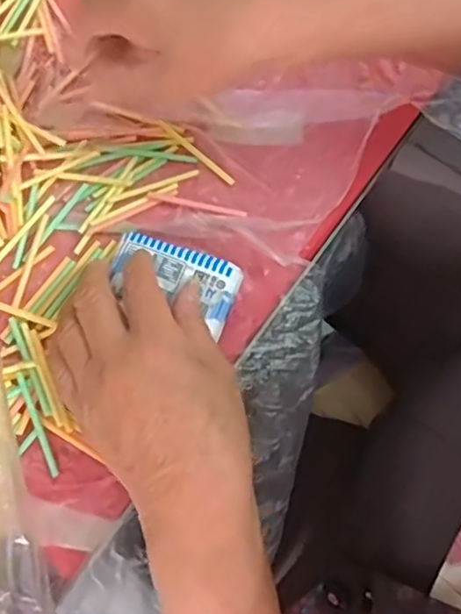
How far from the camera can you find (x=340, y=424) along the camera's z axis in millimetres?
538

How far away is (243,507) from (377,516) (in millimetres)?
169

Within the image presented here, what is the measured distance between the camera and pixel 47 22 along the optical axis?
404 millimetres

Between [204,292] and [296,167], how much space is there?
10.5cm

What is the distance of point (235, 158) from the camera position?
388 mm

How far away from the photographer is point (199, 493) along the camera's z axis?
0.272 m

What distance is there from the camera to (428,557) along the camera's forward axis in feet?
1.119

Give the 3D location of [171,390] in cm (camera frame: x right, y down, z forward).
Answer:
(-2.8, 3.8, 28.1)

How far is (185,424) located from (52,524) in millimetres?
111

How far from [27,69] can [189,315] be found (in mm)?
216

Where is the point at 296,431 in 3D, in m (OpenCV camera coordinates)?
(0.037, 0.071, 0.361)

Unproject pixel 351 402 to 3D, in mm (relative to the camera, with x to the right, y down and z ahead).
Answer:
(105, 82, 551)

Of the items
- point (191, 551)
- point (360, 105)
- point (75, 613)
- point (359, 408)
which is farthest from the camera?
point (359, 408)

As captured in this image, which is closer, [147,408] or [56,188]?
[147,408]

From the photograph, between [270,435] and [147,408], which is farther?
[270,435]

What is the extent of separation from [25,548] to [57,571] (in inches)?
5.55

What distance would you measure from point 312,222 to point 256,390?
0.356 feet

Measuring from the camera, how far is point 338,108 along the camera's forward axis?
40.1 cm

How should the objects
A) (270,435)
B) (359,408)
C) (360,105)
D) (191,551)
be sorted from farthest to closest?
(359,408), (360,105), (270,435), (191,551)

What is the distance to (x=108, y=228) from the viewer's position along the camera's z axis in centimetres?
36.6

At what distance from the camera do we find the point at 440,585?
1.023 feet

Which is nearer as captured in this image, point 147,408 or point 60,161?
point 147,408

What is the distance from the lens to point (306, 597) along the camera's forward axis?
1.436ft
